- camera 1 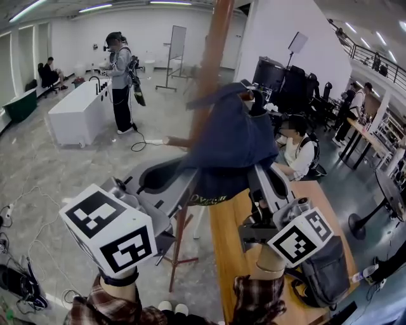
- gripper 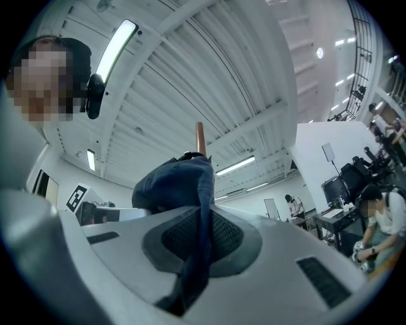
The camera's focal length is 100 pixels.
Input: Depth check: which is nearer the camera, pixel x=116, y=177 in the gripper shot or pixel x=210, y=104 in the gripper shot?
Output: pixel x=210, y=104 in the gripper shot
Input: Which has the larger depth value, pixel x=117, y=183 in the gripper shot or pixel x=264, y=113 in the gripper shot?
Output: pixel x=117, y=183 in the gripper shot
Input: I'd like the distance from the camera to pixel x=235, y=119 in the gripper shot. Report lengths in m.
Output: roughly 1.56 m
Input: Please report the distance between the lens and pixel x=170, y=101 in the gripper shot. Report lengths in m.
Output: roughly 1.37 m
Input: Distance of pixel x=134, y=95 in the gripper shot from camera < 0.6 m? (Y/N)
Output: N
